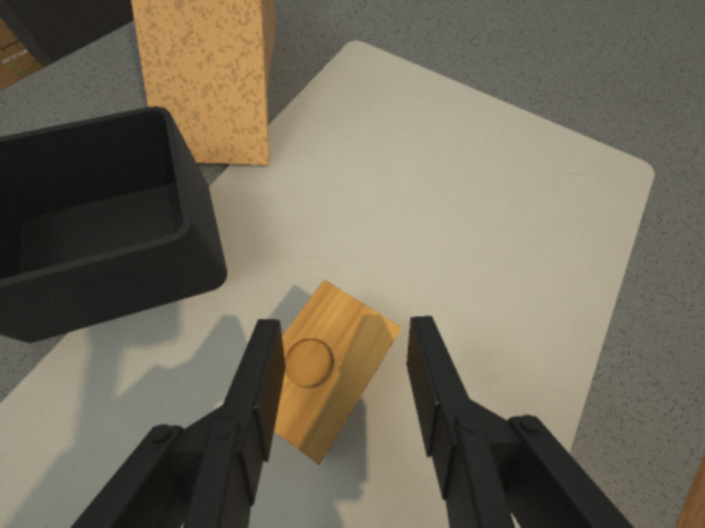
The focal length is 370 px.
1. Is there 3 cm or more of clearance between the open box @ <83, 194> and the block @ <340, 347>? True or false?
true
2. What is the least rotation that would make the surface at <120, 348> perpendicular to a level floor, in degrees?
90
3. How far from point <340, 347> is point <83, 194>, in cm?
19
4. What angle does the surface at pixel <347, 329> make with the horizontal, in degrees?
0
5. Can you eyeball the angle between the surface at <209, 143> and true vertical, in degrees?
44
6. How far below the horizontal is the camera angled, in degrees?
65
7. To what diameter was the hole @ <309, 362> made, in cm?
2
